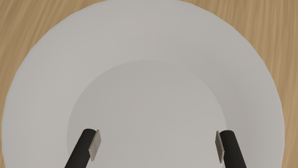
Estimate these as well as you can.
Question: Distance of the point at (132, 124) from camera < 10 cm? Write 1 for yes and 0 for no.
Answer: 0

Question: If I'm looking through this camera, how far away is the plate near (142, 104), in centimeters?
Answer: 18.7

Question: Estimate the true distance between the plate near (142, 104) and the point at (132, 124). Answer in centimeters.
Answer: 1.8

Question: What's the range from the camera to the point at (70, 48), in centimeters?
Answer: 17.5

